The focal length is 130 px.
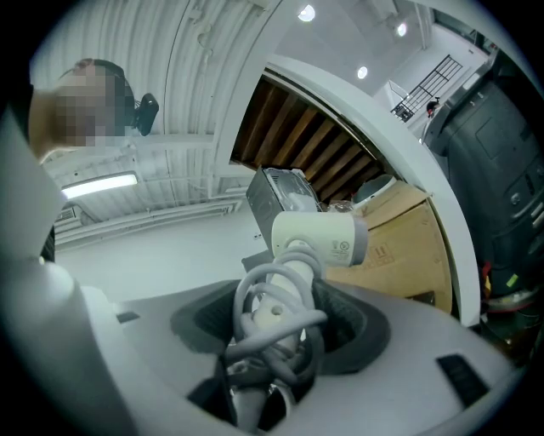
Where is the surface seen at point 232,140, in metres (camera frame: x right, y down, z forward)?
(-0.574, -1.004, 1.480)

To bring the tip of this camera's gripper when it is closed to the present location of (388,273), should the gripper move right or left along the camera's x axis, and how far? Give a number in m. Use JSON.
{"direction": "right", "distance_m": 0.348}

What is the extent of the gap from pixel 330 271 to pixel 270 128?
6.088 feet

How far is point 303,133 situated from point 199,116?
53.58 inches

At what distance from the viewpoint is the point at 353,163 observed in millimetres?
1853

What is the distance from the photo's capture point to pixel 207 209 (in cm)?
244.3

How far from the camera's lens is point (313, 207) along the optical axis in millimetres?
1188

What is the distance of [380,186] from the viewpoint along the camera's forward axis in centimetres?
93.7

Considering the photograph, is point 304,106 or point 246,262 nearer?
point 304,106

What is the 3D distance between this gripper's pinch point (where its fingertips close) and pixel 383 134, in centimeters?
67.7

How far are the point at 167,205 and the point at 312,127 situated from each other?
116.55 inches

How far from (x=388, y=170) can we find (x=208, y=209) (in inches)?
135.29

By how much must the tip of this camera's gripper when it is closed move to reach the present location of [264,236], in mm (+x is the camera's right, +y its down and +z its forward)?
(-120, 154, 1268)

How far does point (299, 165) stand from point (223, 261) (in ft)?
7.536

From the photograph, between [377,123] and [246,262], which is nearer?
[377,123]

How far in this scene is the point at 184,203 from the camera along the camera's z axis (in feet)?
7.967

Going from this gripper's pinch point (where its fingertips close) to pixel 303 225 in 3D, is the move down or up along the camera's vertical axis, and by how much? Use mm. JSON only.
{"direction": "up", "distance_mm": 44}

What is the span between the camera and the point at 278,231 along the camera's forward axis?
0.461 ft

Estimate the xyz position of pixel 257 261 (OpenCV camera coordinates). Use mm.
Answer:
(-395, 934, 2641)

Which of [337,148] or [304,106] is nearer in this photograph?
[304,106]

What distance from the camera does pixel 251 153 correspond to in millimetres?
1903

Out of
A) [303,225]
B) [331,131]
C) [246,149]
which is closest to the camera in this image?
[303,225]

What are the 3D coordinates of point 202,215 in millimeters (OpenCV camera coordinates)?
(-1600, -46, 2562)

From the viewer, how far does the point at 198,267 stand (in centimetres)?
212.7

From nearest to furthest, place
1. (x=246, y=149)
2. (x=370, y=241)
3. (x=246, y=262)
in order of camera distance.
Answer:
(x=370, y=241), (x=246, y=149), (x=246, y=262)

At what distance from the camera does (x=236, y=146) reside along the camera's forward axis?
185.5 cm

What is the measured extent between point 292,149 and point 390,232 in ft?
5.947
